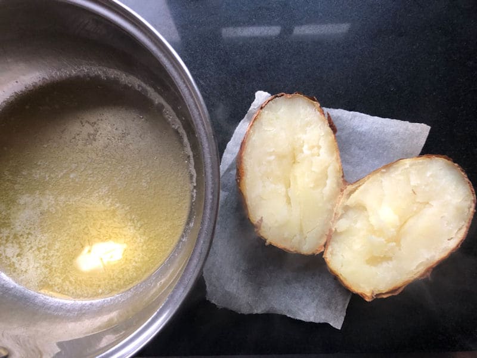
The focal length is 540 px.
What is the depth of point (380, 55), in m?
0.41
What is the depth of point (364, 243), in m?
0.36
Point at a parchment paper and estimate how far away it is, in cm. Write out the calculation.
Position in the image: (282, 269)
Opposite edges: (232, 309), (378, 117)
Span in the image = √((378 - 232)² + (309 - 117)²) = 241 px
Physical span ≈ 17.4 cm
Depth = focal length × physical span / span in the image = 540 × 17.4 / 241 = 39.0 cm
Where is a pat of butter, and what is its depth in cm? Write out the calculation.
Position in the image: (99, 255)
Opposite edges: (76, 264), (126, 245)
Span in the image = √((126 - 76)² + (264 - 245)²) = 53 px
Physical span ≈ 3.9 cm
Depth = focal length × physical span / span in the image = 540 × 3.9 / 53 = 39.7 cm
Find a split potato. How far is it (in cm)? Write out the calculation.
Position in the image: (290, 173)
Opposite edges: (285, 94), (295, 252)
Span in the image = √((295 - 285)² + (252 - 94)²) = 158 px
Physical span ≈ 10.6 cm
Depth = focal length × physical span / span in the image = 540 × 10.6 / 158 = 36.2 cm
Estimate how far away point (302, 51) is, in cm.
41.5
